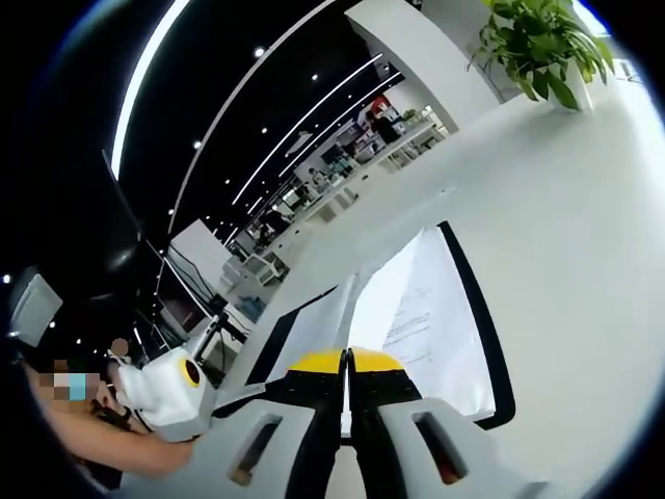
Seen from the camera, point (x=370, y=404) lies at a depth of 0.06 m.
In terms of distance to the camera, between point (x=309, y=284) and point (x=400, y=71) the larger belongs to point (x=400, y=71).
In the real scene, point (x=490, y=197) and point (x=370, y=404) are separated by 0.36 m, point to point.
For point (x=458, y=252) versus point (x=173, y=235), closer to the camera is point (x=458, y=252).
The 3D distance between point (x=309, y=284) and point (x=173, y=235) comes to 4.85 m.
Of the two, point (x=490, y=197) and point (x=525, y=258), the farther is point (x=490, y=197).
